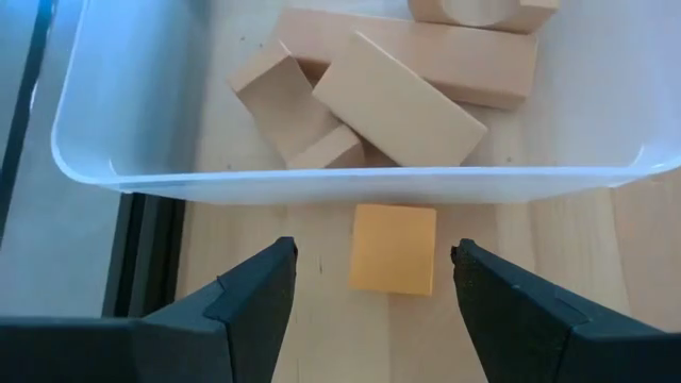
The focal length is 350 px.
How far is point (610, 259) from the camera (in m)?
0.134
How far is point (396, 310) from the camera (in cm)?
14.2
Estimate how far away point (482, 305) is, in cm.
8.5
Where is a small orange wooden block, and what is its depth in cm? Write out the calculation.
Position in the image: (394, 248)
Opposite edges: (390, 293), (396, 206)
Span in the image = √((396 - 390)² + (293 - 206)²) = 87 px
Physical span ≈ 3.1 cm
Depth = focal length × physical span / span in the image = 350 × 3.1 / 87 = 12.5 cm
